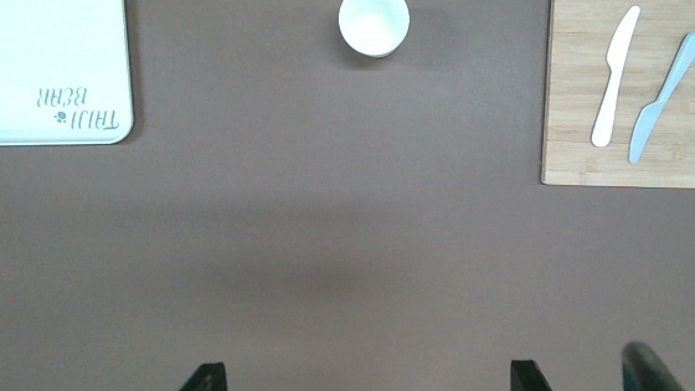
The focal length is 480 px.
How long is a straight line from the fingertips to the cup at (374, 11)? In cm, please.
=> I'd put it at 44.9 cm.
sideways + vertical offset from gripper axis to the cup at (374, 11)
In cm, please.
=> Move 1.4 cm to the left and 21.6 cm up.
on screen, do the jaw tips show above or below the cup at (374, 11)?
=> In the image, the jaw tips are below the cup at (374, 11).
